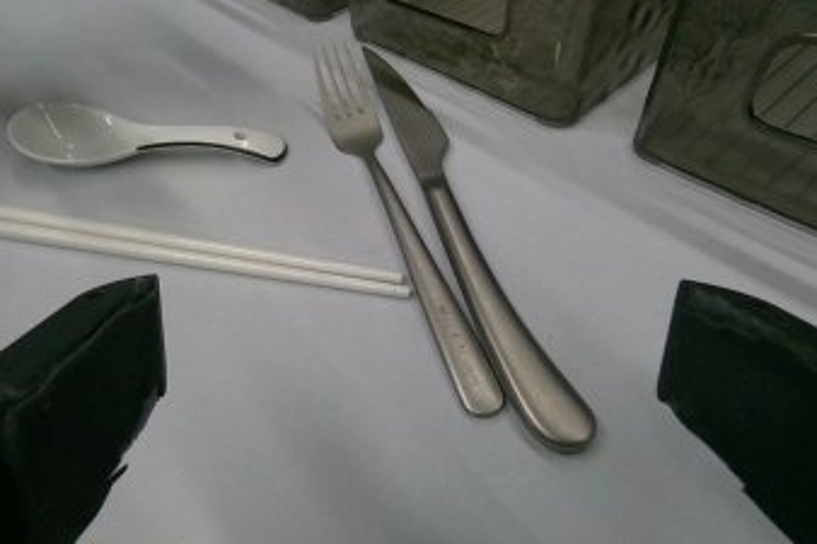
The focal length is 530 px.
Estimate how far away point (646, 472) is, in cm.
13.5
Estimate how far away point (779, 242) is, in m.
0.177
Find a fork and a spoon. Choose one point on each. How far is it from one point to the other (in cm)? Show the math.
Fork: at (349, 110), depth ≈ 26.0 cm
Spoon: at (68, 134), depth ≈ 25.7 cm
Offset across the image ≈ 13.8 cm
Depth offset = 26.0 - 25.7 = 0.3 cm
Total distance = √(offset across the image² + depth offset²) = √(13.8² + 0.3²) = 13.8 cm
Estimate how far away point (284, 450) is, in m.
0.152
